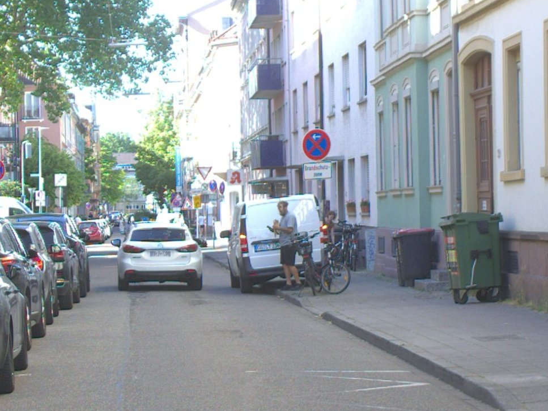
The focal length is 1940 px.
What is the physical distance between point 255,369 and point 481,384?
11.4ft

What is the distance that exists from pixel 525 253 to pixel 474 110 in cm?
475

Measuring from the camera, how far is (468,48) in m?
34.4

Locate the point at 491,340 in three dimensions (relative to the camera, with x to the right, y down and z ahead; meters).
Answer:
(2.45, 1.52, 22.09)

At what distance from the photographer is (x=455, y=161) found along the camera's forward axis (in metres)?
37.1

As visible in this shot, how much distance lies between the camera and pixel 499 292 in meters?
29.4

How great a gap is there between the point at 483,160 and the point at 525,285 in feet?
14.5

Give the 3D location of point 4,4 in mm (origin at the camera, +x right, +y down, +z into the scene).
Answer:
(-11075, -8199, 79422)

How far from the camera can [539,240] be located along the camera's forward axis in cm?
2818

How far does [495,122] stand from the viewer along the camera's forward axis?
1303 inches

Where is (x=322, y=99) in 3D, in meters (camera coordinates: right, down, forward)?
(1.59, -3.45, 64.02)

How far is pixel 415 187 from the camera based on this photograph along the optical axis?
41.1 metres

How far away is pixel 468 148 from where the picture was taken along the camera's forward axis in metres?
35.4

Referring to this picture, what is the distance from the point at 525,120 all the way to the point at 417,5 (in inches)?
413

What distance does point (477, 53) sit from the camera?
33.3 m

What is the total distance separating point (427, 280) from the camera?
35.9 m
